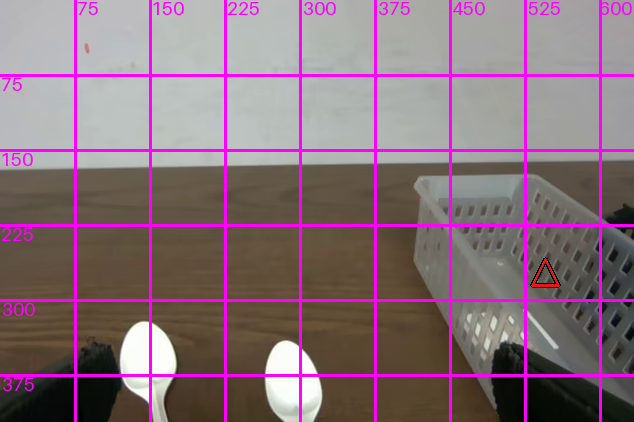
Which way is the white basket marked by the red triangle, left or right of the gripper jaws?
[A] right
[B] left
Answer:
[A]
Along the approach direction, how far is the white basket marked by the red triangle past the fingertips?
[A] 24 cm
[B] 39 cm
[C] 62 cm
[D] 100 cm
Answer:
[A]
